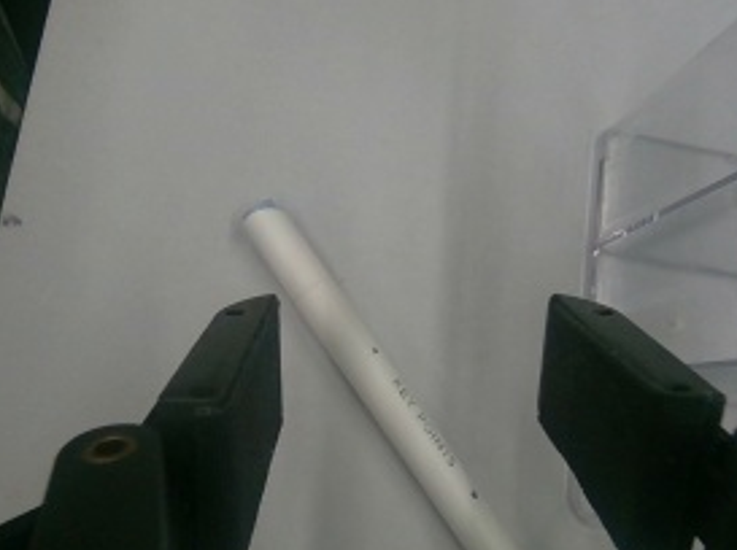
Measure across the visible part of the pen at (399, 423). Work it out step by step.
Real size ~ 1.2 cm
Endpoints: (384, 434), (420, 410)
Apparent size = sqrt((420 - 384)**2 + (434 - 410)**2) = 43 px
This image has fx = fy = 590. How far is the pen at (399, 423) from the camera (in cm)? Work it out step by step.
Depth = focal length * real size / apparent size = 590 * 1.2 / 43 = 16.5 cm
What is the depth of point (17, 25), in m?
0.226
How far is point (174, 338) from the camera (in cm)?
16.5
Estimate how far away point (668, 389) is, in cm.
7.2
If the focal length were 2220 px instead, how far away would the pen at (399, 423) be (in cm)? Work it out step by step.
Depth = focal length * real size / apparent size = 2220 * 1.2 / 43 = 62.0 cm
